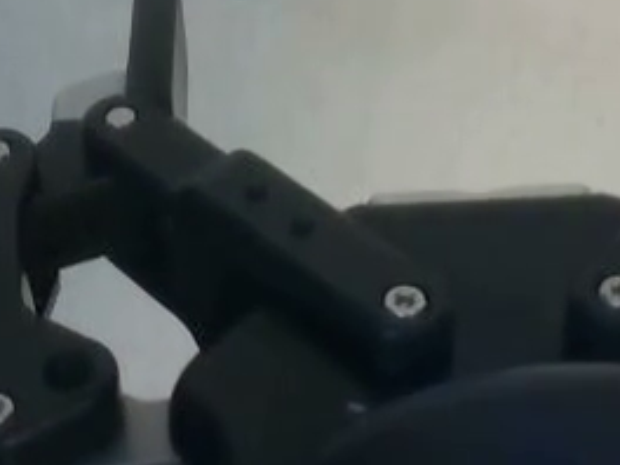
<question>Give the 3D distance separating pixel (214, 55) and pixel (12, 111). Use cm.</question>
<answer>5.9</answer>
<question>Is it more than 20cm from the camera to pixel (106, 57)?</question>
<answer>yep</answer>
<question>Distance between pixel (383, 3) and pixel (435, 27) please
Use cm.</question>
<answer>1.7</answer>
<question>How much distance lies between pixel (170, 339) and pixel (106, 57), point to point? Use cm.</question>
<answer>10.6</answer>
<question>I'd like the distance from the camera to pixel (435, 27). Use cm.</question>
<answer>38.7</answer>
